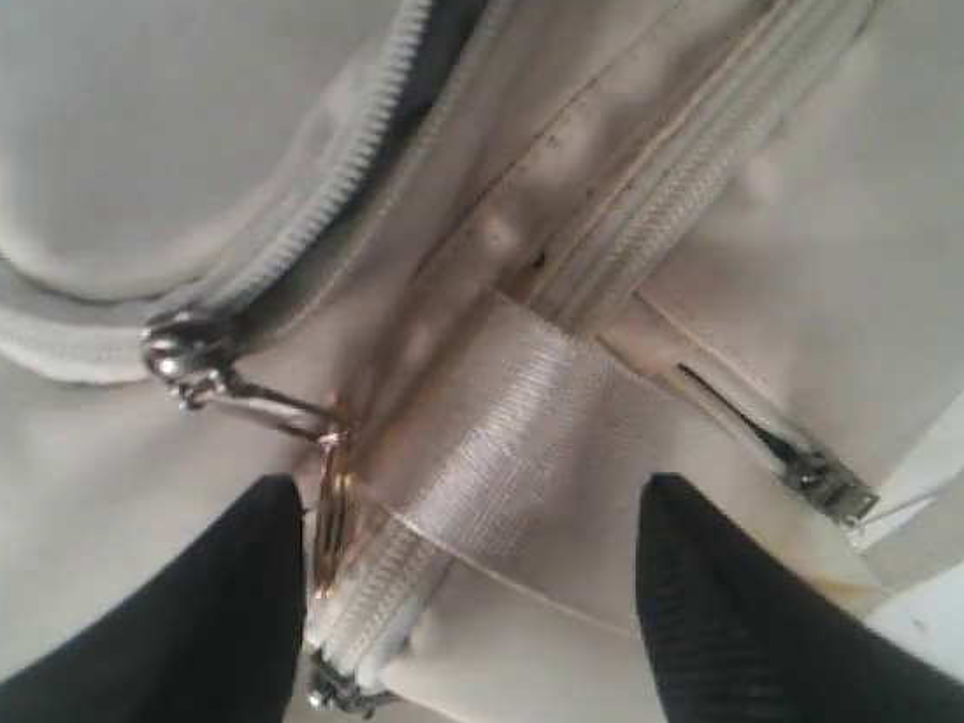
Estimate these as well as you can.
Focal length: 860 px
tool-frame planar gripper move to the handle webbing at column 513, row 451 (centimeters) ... 0.7 to the right / 0.3 up
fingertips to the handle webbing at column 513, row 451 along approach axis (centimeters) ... 1.7
